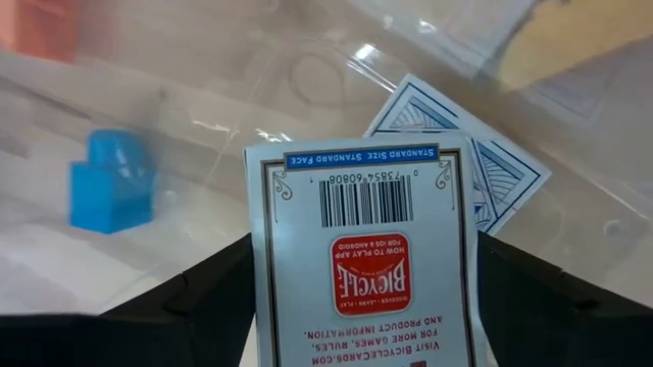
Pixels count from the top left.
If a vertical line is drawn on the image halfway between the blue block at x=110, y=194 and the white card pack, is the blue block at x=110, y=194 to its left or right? left
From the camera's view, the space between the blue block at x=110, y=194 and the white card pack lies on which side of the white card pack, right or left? left
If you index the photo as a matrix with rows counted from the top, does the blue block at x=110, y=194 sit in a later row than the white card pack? no
